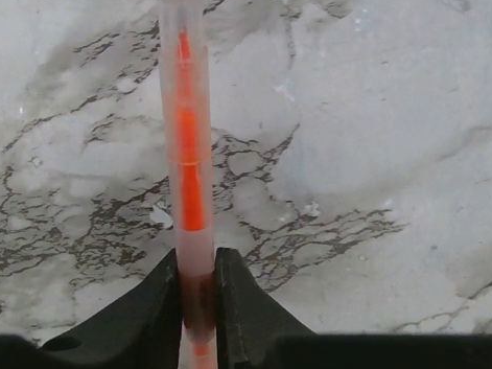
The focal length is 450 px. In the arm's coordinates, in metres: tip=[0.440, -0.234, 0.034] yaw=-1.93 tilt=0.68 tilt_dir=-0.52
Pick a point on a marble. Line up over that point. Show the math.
Marble: pixel (436, 72)
Where the gripper would land: (201, 257)
Error right in the picture ≈ 0.086 m
Error up in the picture ≈ 0.061 m
Picture right, in the arm's axes = (cos(yaw), sin(yaw)) = (cos(-1.93), sin(-1.93)) = (-0.352, -0.936)
Picture up, in the arm's axes = (-sin(yaw), cos(yaw)) = (0.936, -0.352)
Move = error right · picture right + error up · picture up = 0.086 · (-0.352, -0.936) + 0.061 · (0.936, -0.352) = (0.027, -0.102) m
New position = tip + move = (0.440, -0.234) + (0.027, -0.102) = (0.467, -0.336) m
Distance to move = √(0.027² + (-0.102)²) = 0.106 m
Lined up to begin with (within 0.02 m)? 0.106 ≥ 0.02, so no
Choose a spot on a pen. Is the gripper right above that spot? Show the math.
Pen: pixel (181, 17)
Where the gripper would land: (201, 257)
Error right in the picture ≈ -0.005 m
Error up in the picture ≈ 0.077 m
Picture right, in the arm's axes = (cos(yaw), sin(yaw)) = (cos(-1.93), sin(-1.93)) = (-0.352, -0.936)
Picture up, in the arm's axes = (-sin(yaw), cos(yaw)) = (0.936, -0.352)
Move = error right · picture right + error up · picture up = -0.005 · (-0.352, -0.936) + 0.077 · (0.936, -0.352) = (0.074, -0.022) m
New position = tip + move = (0.440, -0.234) + (0.074, -0.022) = (0.514, -0.256) m
Distance to move = √(0.074² + (-0.022)²) = 0.077 m
Lined up (within 0.02 m)? 0.077 ≥ 0.02, so no
